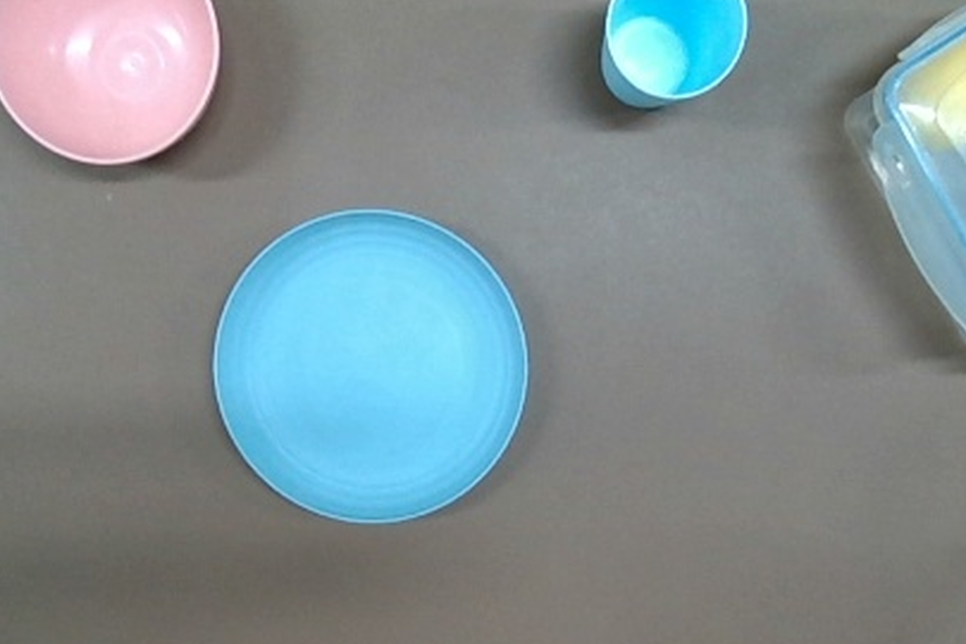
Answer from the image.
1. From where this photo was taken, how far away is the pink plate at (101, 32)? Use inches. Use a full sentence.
Looking through the camera, the pink plate at (101, 32) is about 22.4 in away.
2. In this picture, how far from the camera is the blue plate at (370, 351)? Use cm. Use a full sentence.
From where the picture was taken, the blue plate at (370, 351) is about 61.0 cm away.
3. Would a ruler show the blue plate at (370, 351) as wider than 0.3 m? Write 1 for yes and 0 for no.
0
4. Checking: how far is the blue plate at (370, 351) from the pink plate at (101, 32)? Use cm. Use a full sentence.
The direct distance between the blue plate at (370, 351) and the pink plate at (101, 32) works out to 25.8 cm.
